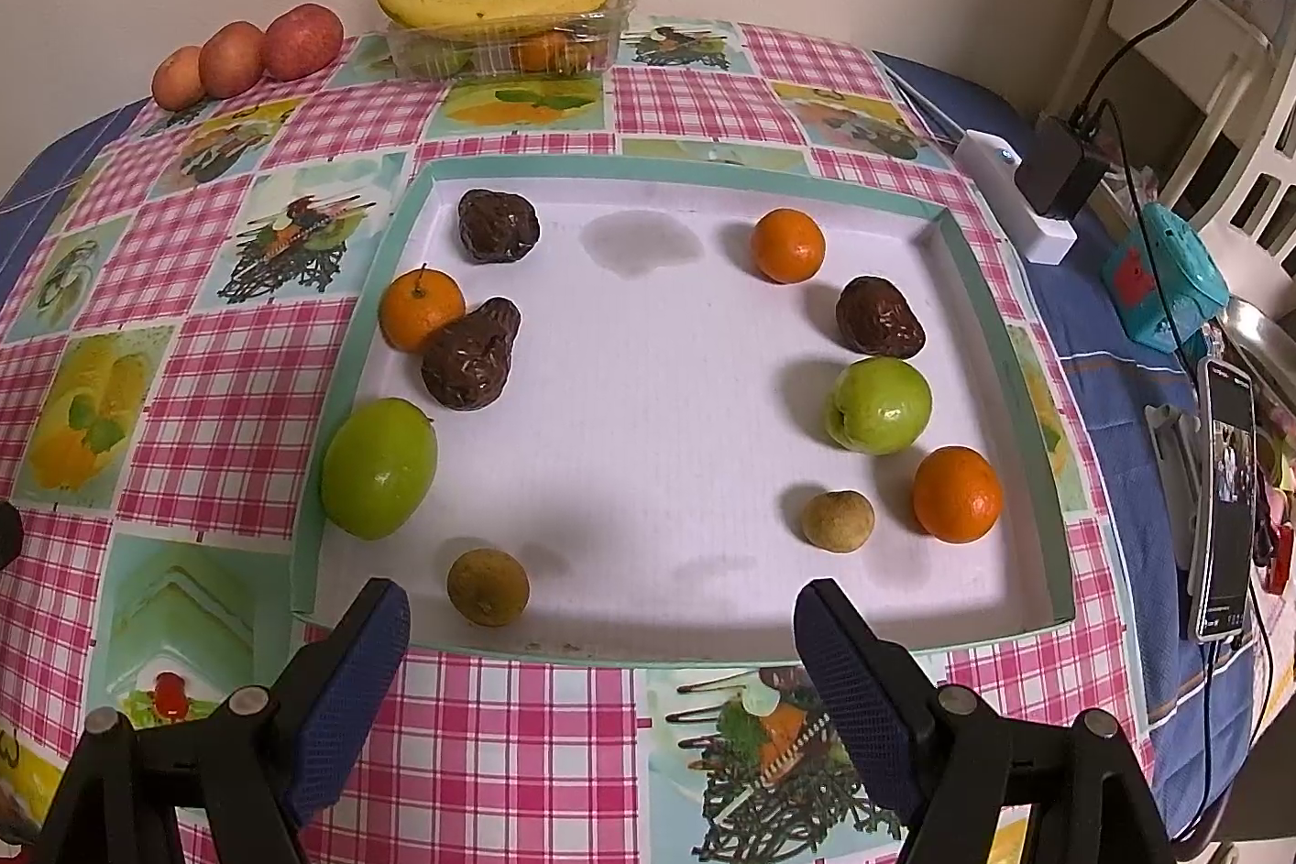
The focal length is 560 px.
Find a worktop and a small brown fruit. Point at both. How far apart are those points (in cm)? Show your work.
Worktop: pixel (510, 760), depth ≈ 16.2 cm
Small brown fruit: pixel (488, 585), depth ≈ 17.2 cm
Gap across the image ≈ 6.0 cm
Depth gap = 17.2 − 16.2 = 1.0 cm
Total distance = √(gap across the image² + depth gap²) = √(6.0² + 1.0²) = 6.1 cm
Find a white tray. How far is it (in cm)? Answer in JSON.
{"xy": [954, 237], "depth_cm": 25.0}
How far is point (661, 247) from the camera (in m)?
0.265
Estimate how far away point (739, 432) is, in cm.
21.9
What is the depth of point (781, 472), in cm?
21.1
